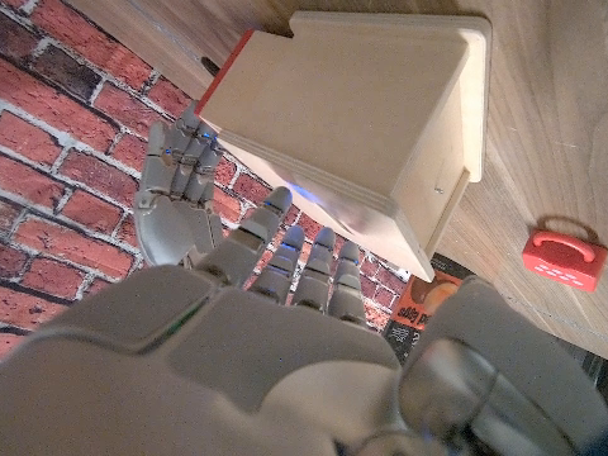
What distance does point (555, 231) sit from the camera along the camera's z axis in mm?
252

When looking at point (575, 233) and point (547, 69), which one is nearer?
point (547, 69)

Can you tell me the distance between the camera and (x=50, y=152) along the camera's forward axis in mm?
634

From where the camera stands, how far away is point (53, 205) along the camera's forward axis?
65.8 cm

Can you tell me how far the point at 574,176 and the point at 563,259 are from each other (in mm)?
108

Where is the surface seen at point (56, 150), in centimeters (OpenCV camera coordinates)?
(-46.9, -13.8, 63.5)

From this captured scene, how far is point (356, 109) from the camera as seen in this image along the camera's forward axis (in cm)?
15.2

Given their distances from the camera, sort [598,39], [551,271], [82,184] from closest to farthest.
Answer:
[598,39], [551,271], [82,184]

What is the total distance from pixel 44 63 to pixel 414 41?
707 mm

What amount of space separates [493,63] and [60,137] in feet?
2.456

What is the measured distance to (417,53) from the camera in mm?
145

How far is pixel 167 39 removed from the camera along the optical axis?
452 millimetres

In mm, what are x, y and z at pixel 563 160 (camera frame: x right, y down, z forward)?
(182, -45, 175)

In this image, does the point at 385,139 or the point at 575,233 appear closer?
the point at 385,139

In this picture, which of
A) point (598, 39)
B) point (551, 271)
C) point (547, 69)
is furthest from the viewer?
point (551, 271)

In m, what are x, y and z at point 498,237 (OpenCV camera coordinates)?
(0.264, 0.012, 0.348)

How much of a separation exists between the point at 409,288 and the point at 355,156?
1.888 feet

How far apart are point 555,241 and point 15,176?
2.866ft

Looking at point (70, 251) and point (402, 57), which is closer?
point (402, 57)

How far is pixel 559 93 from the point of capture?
139 mm

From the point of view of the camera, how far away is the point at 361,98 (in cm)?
15.3

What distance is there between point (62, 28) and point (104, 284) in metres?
0.464

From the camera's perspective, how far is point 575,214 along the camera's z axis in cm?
21.2
